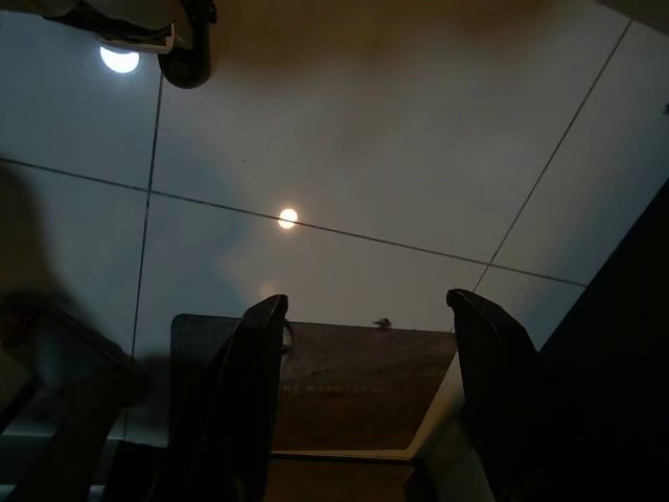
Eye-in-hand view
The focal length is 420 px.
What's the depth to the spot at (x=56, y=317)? about 67.7 cm
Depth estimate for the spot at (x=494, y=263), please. about 76.5 cm
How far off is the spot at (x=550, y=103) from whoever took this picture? about 62.1 cm
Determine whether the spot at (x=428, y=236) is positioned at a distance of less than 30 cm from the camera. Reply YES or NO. NO
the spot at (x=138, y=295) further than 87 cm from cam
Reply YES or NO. NO
